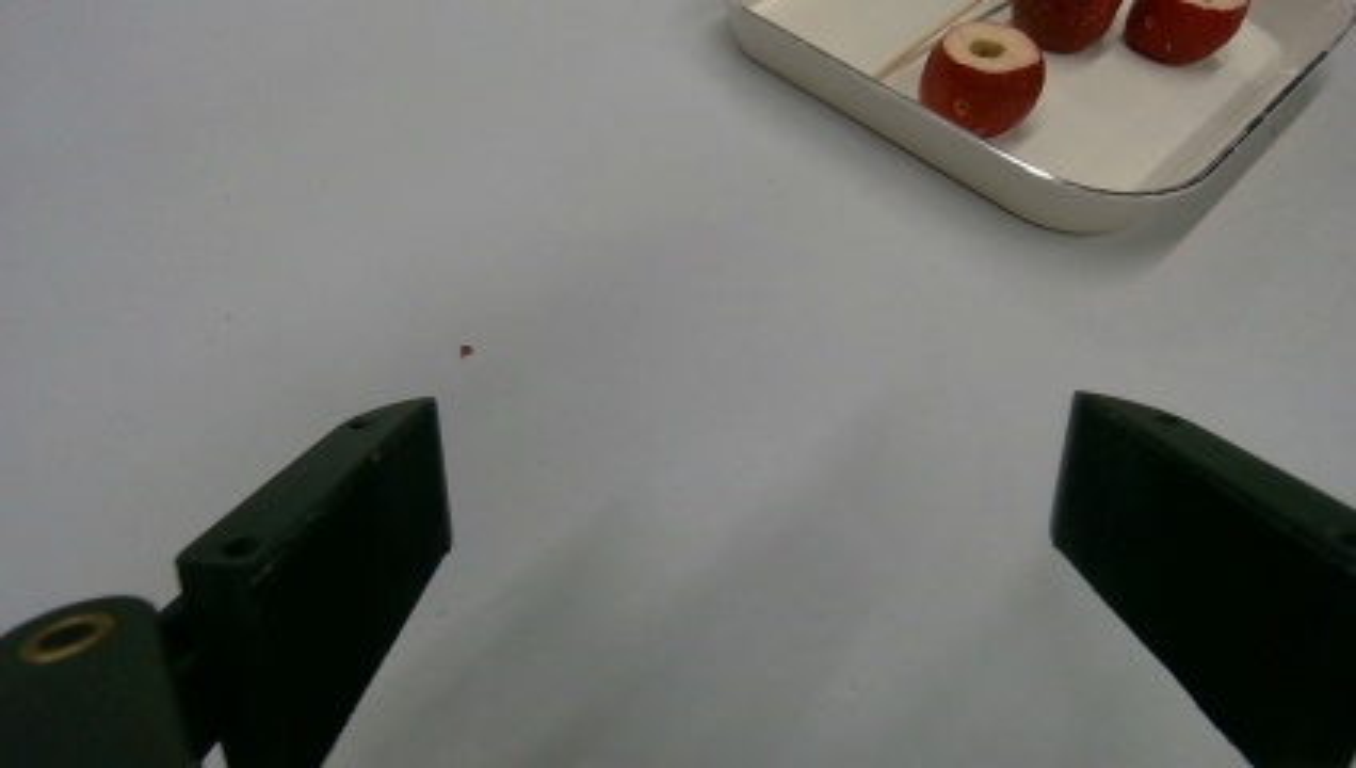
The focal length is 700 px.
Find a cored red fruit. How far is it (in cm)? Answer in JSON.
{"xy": [980, 84], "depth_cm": 17.6}
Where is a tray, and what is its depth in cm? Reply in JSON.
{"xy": [1136, 126], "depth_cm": 19.7}
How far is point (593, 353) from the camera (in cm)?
15.4
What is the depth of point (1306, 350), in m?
0.16
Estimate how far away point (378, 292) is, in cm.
16.3
